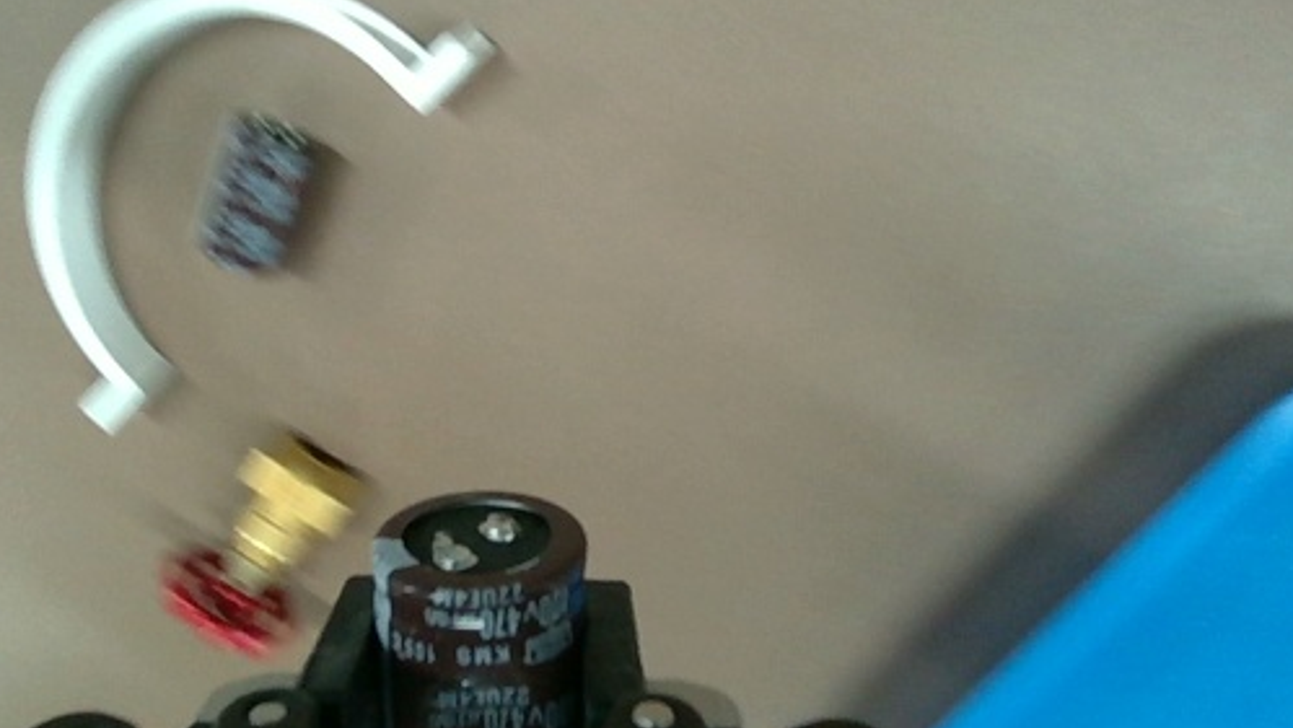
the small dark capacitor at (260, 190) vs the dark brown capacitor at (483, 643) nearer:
the dark brown capacitor
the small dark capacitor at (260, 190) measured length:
2.0 inches
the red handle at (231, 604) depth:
14.5 inches
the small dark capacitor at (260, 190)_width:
1.2 inches
